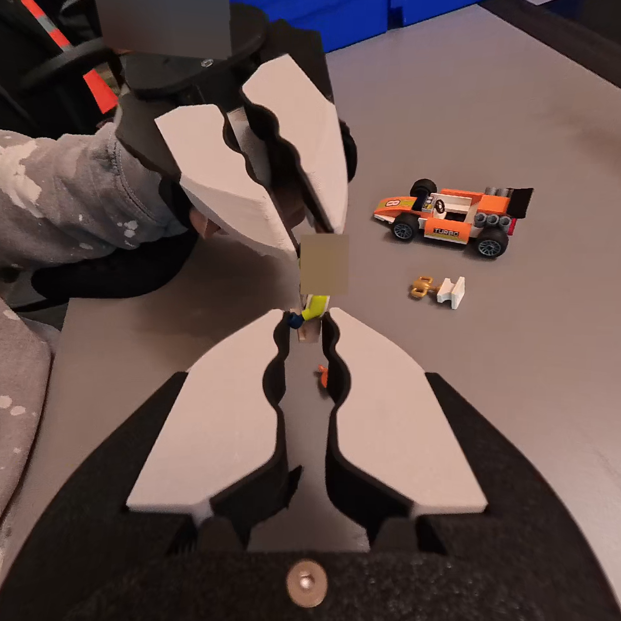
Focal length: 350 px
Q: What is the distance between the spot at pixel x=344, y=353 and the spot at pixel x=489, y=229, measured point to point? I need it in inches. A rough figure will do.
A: It's about 8 in.
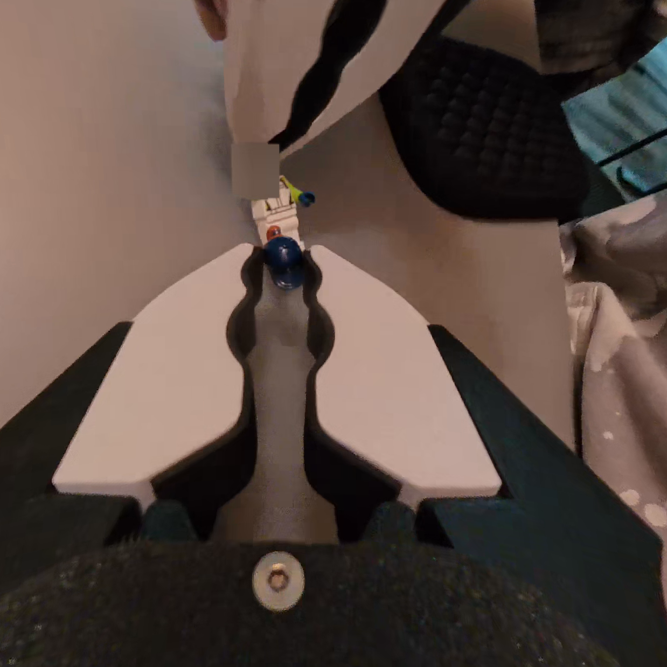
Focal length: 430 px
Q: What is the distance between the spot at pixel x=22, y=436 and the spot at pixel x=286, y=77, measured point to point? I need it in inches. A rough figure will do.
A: It's about 4 in.
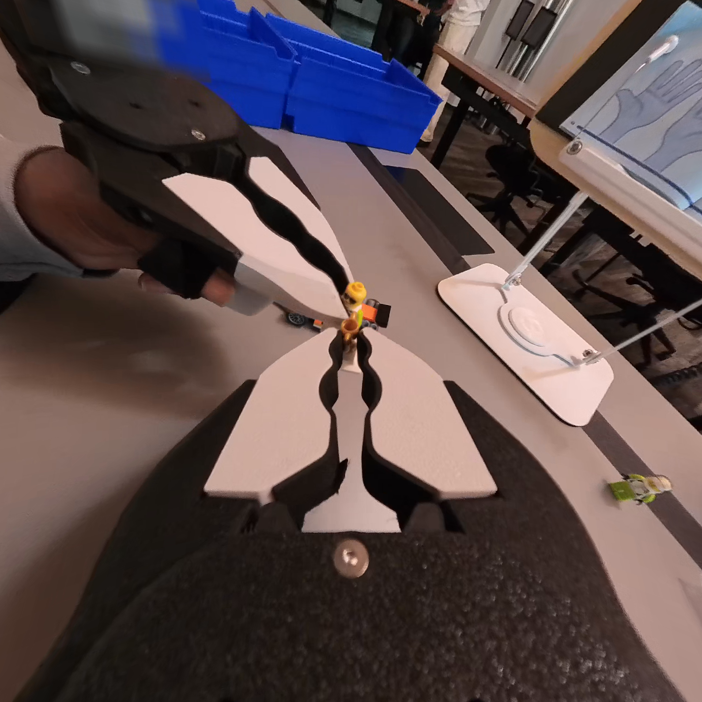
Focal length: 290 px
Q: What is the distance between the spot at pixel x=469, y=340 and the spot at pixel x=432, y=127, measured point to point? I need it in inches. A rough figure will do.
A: It's about 134 in.
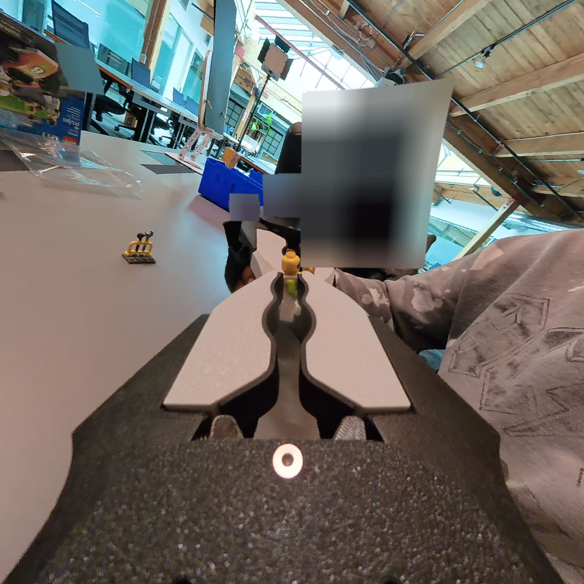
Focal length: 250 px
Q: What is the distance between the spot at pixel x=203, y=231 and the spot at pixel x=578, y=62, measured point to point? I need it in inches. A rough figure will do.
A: It's about 176 in.
